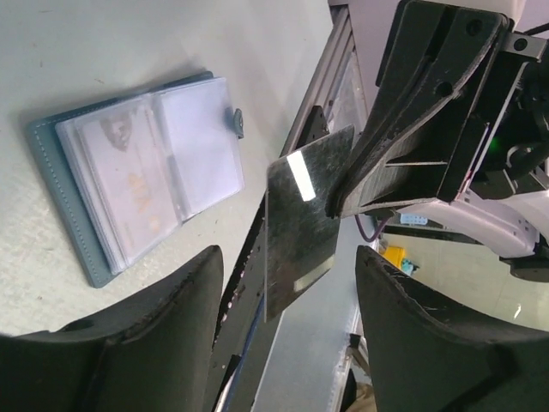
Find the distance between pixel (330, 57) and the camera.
55.2 centimetres
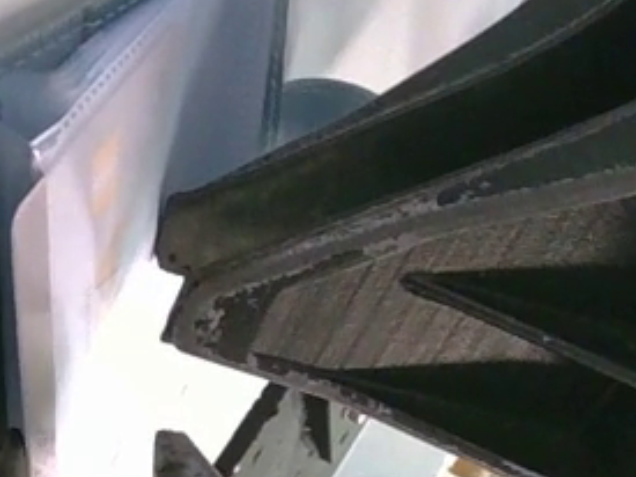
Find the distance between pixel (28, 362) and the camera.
13.6 centimetres
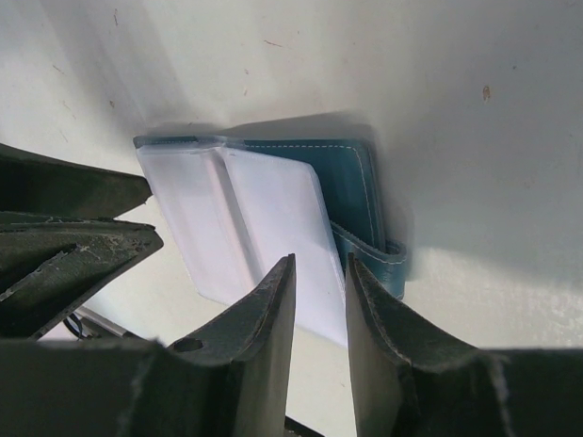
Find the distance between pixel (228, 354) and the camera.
6.7 centimetres
